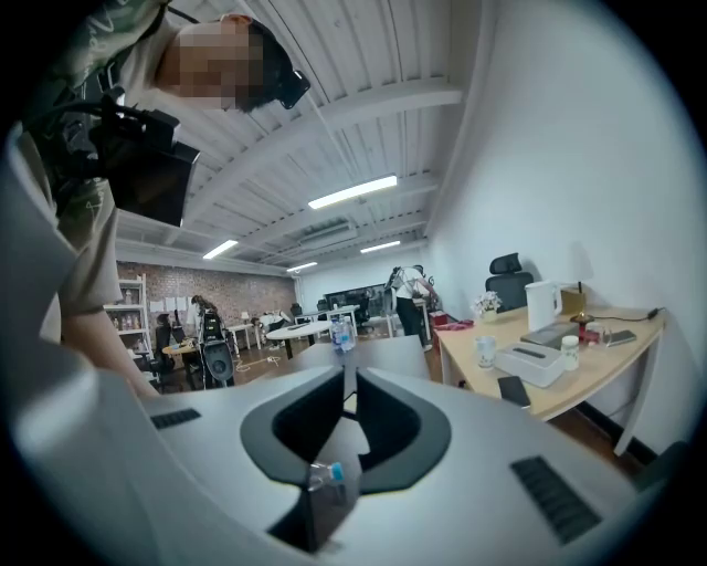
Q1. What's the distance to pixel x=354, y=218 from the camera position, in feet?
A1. Pixel x=354, y=218 is at a depth of 13.9 feet.

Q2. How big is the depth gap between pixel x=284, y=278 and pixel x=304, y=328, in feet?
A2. In this image, pixel x=284, y=278 is behind pixel x=304, y=328 by roughly 11.0 feet.

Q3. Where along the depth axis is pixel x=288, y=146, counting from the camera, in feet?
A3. From the lens, pixel x=288, y=146 is about 4.7 feet away.

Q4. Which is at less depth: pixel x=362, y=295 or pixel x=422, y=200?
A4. Between pixel x=362, y=295 and pixel x=422, y=200, the one more in the foreground is pixel x=422, y=200.

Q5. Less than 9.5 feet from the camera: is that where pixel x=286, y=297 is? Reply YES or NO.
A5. NO.

